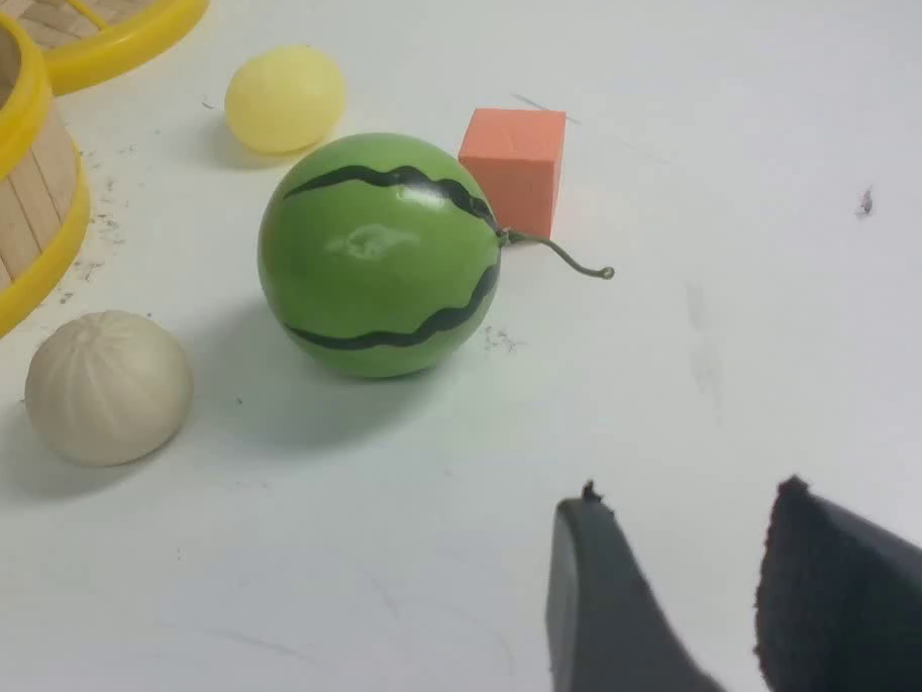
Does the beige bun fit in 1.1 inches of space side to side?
nope

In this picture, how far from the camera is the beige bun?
10.7 inches

